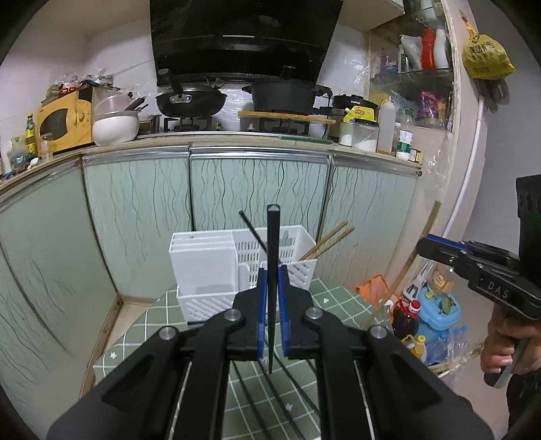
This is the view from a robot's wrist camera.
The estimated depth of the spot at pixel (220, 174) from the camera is 24.4 in.
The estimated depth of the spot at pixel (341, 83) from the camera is 39.4 in.
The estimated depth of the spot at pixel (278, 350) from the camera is 13.3 in.
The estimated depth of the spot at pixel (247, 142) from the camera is 23.2 in.
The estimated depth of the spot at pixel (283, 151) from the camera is 24.2 in.
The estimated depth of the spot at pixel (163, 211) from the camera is 25.3 in.
